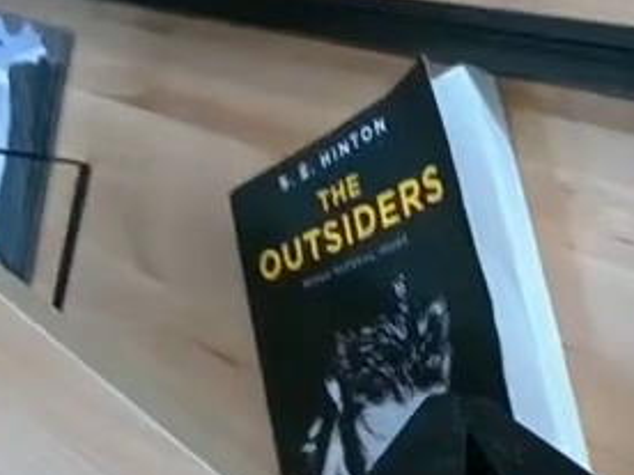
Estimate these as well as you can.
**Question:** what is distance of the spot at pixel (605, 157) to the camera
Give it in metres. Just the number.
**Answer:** 0.252

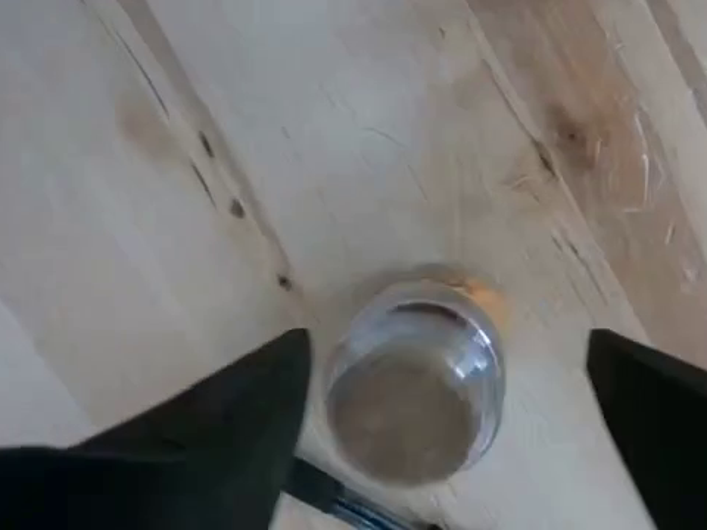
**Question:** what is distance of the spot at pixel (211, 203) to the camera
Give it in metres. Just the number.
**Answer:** 0.156

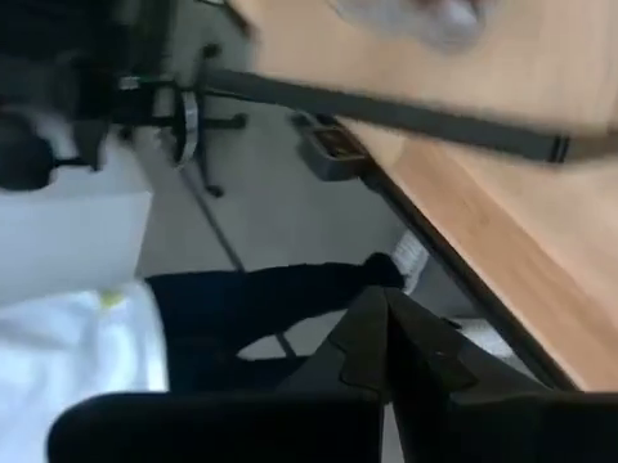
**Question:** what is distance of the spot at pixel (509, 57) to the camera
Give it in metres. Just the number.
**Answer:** 0.277

